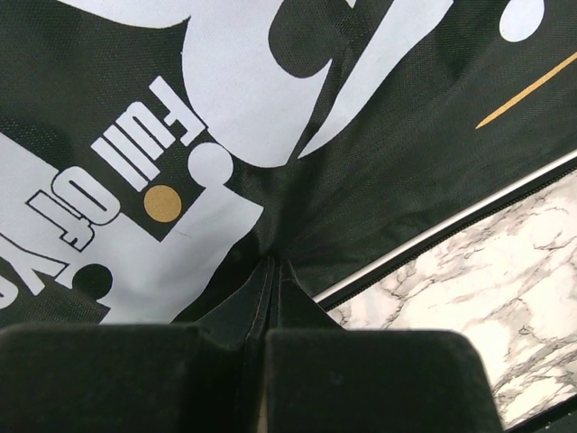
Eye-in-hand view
depth order the surface at (191, 400) vs the surface at (522, 339) - farther: surface at (522, 339)
dist the surface at (191, 400) to the surface at (454, 64) (millimetres): 146
the surface at (63, 110) → the surface at (522, 339) length (millimetres): 305
front-most of the surface at (63, 110), the surface at (491, 198): surface at (63, 110)
viewer distance to the surface at (554, 364) (millimetres): 284
